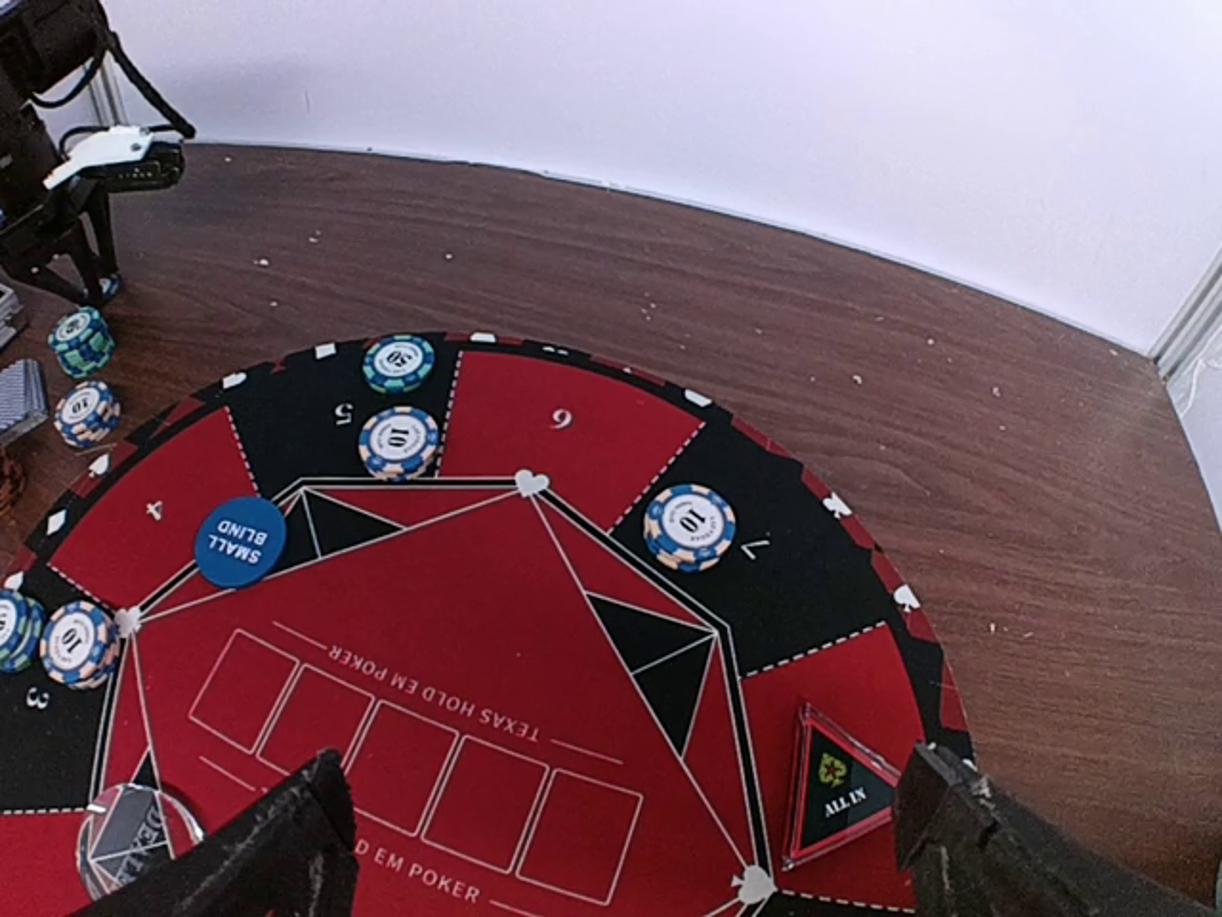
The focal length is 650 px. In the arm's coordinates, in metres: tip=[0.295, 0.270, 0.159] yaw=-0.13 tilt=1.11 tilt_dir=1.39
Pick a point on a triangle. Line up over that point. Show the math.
Triangle: pixel (646, 639)
Going straight down, the gripper lands at: (594, 860)
Error right in the picture ≈ 0.020 m
Error up in the picture ≈ 0.092 m
Picture right, in the arm's axes = (cos(yaw), sin(yaw)) = (cos(-0.13), sin(-0.13)) = (0.992, -0.130)
Picture up, in the arm's axes = (-sin(yaw), cos(yaw)) = (0.130, 0.992)
Move = error right × picture right + error up × picture up = 0.020 × (0.992, -0.130) + 0.092 × (0.130, 0.992) = (0.032, 0.089) m
New position = tip + move = (0.295, 0.270) + (0.032, 0.089) = (0.327, 0.359) m
Distance to move = √(0.032² + 0.089²) = 0.095 m
Lined up before the move (within 0.02 m)? 0.095 ≥ 0.02, so no
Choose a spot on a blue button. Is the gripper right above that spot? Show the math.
Blue button: pixel (239, 543)
Going straight down, the gripper lands at: (594, 860)
Error right in the picture ≈ -0.168 m
Error up in the picture ≈ 0.120 m
Picture right, in the arm's axes = (cos(yaw), sin(yaw)) = (cos(-0.13), sin(-0.13)) = (0.992, -0.130)
Picture up, in the arm's axes = (-sin(yaw), cos(yaw)) = (0.130, 0.992)
Move = error right × picture right + error up × picture up = -0.168 × (0.992, -0.130) + 0.120 × (0.130, 0.992) = (-0.151, 0.141) m
New position = tip + move = (0.295, 0.270) + (-0.151, 0.141) = (0.144, 0.411) m
Distance to move = √((-0.151)² + 0.141²) = 0.207 m
Lined up (within 0.02 m)? 0.207 ≥ 0.02, so no
